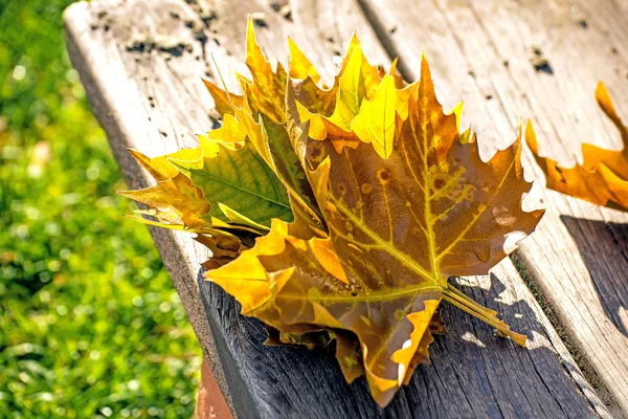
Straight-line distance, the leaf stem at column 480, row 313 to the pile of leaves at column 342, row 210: 9.8 centimeters.
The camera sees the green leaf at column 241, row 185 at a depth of 66.1 centimeters.
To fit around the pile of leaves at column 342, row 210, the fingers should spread 23.7 centimeters.
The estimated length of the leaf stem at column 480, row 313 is 5.3 centimeters.
